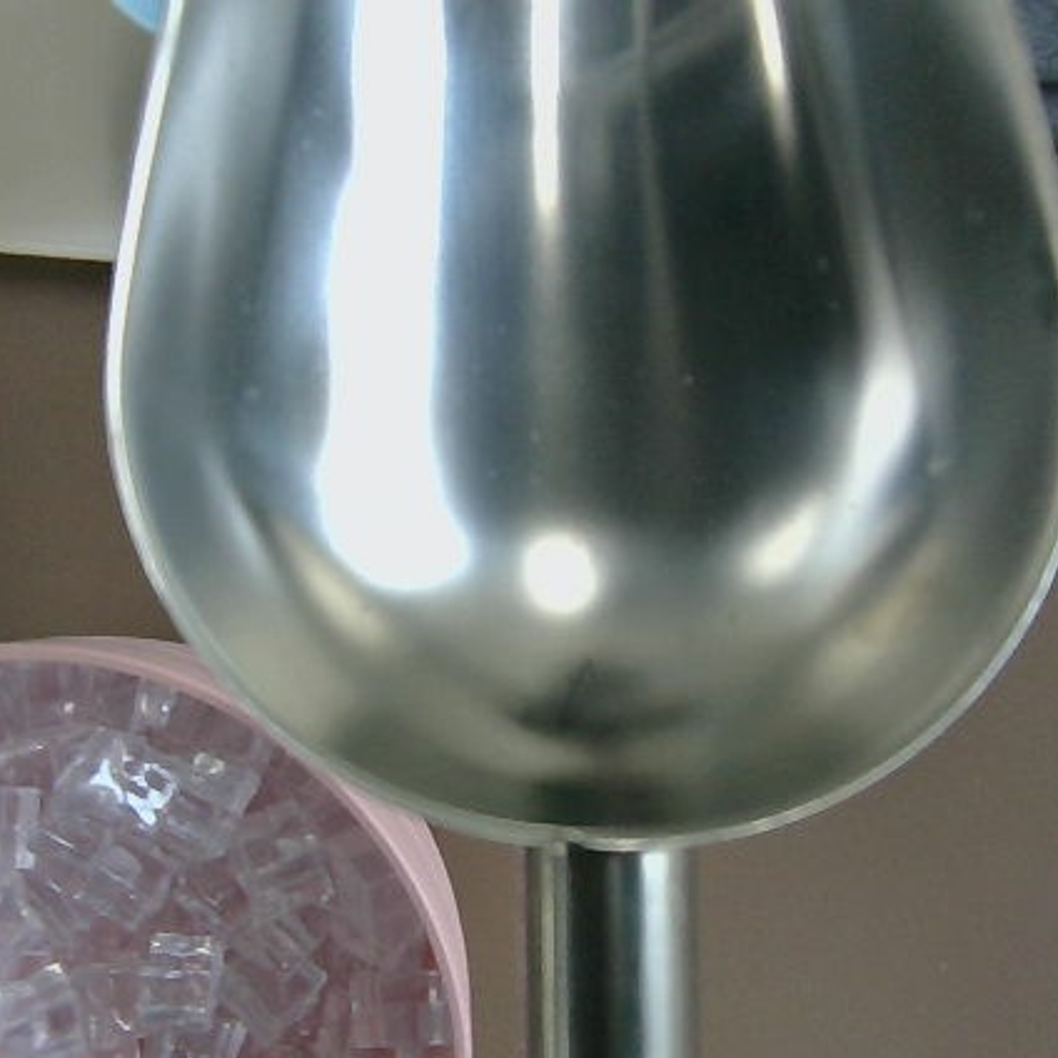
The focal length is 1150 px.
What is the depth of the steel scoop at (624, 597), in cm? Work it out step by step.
Actual span ~ 9.8 cm
Edge pixels: (163, 597), (1039, 597)
Span in pixels = 1039 - 163 = 876 px
Distance = focal length * actual span / span in pixels = 1150 * 9.8 / 876 = 12.9 cm
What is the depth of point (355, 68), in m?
0.137
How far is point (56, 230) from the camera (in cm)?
33.0
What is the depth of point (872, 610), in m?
0.137
